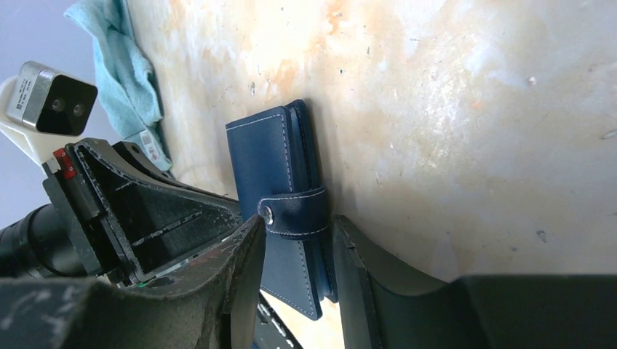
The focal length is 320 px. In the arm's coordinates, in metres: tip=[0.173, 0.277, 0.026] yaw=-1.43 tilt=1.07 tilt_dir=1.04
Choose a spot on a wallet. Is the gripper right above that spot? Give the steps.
Wallet: at (281, 190)
Going straight down, the gripper lands at: (300, 219)
Offset right in the picture ~ -0.013 m
Offset up in the picture ~ 0.011 m
Picture right, in the arm's axes = (cos(yaw), sin(yaw)) = (cos(-1.43), sin(-1.43)) = (0.140, -0.990)
Picture up, in the arm's axes = (-sin(yaw), cos(yaw)) = (0.990, 0.140)
Move = offset right * picture right + offset up * picture up = -0.013 * (0.140, -0.990) + 0.011 * (0.990, 0.140) = (0.009, 0.014) m
Target = tip + move = (0.173, 0.277) + (0.009, 0.014) = (0.182, 0.291) m
Distance to move = sqrt(0.009**2 + 0.014**2) = 0.017 m
Lined up (within 0.02 m)? 0.017 < 0.02, so yes
